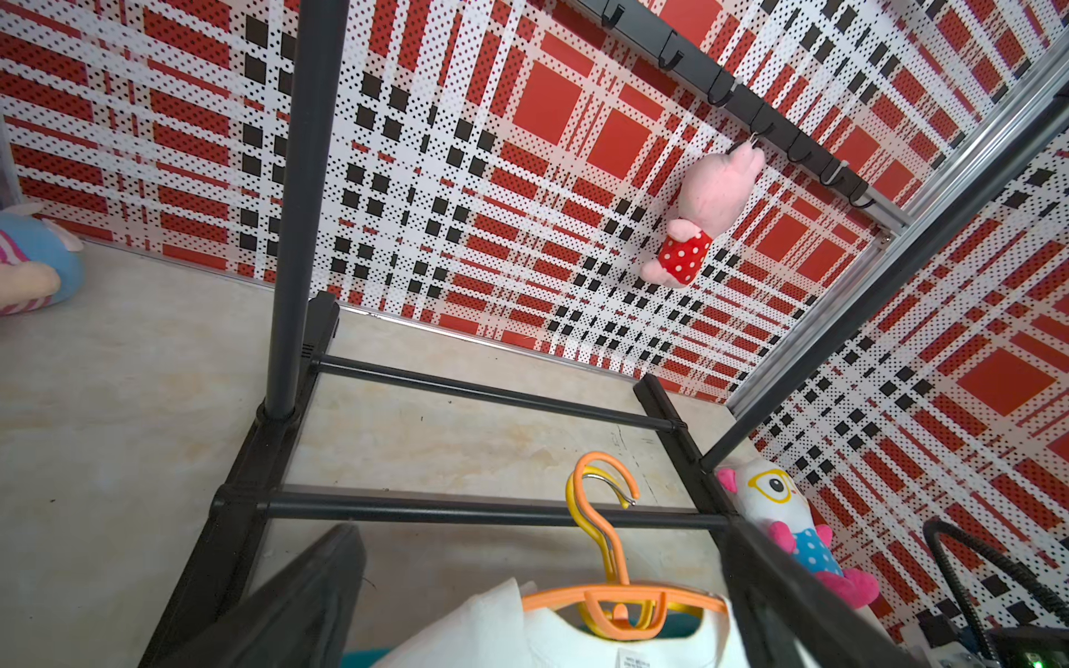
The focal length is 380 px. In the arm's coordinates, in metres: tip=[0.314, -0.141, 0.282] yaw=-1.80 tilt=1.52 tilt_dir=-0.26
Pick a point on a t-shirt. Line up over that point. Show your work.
T-shirt: at (488, 634)
Going straight down, the gripper lands: below the image
Error right in the image ≈ 0.030 m
Error up in the image ≈ 0.034 m
Image right, in the arm's axes = (cos(yaw), sin(yaw)) = (cos(-1.80), sin(-1.80)) = (-0.227, -0.974)
Image up, in the arm's axes = (-sin(yaw), cos(yaw)) = (0.974, -0.227)
Move = error right × image right + error up × image up = 0.030 × (-0.227, -0.974) + 0.034 × (0.974, -0.227) = (0.026, -0.037) m
Goal = tip + move = (0.314, -0.141) + (0.026, -0.037) = (0.340, -0.178) m
Distance to move = √(0.026² + (-0.037)²) = 0.045 m
Lined up before moving (within 0.02 m)? 0.045 ≥ 0.02, so no
